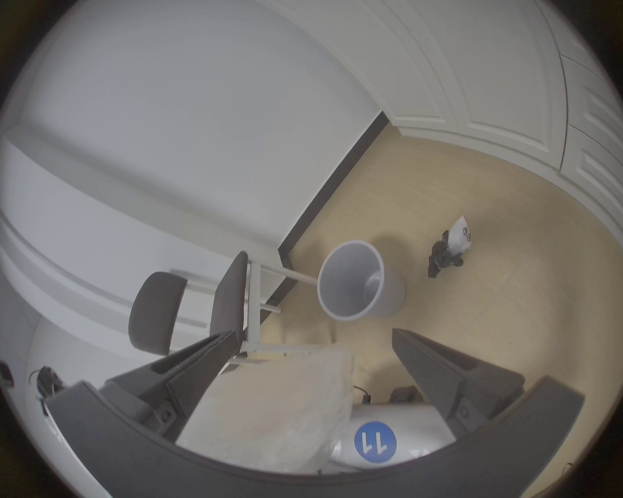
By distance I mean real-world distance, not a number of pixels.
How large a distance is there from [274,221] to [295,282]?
1.361 ft

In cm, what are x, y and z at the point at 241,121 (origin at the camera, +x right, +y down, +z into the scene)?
(-35.0, -63.8, 67.2)

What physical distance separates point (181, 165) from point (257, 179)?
0.424 meters

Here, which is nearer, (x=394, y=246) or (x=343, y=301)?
(x=343, y=301)

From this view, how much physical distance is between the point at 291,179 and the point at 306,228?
35.6 centimetres

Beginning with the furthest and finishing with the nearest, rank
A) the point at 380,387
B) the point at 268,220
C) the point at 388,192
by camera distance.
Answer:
the point at 268,220 → the point at 388,192 → the point at 380,387

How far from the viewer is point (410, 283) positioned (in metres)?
0.526

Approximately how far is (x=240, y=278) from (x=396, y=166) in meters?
0.879

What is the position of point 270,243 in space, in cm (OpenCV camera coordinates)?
(-28.5, -4.4, 114.3)

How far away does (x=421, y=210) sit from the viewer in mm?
578

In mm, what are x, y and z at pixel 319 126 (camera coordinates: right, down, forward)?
(46, -688, 808)

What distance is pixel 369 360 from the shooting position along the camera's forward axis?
52.6 centimetres

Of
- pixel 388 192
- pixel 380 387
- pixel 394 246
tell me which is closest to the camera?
pixel 380 387

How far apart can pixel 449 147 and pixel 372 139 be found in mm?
525

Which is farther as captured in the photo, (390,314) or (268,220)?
(268,220)

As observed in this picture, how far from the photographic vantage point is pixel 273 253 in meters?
1.120

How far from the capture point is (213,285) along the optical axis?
2.742 ft

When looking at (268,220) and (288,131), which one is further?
(268,220)

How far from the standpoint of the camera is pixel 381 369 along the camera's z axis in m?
0.478

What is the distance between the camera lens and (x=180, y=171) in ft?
2.272

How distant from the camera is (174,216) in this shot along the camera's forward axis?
71.6 cm

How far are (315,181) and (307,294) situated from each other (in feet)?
2.221

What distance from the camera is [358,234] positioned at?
795 mm
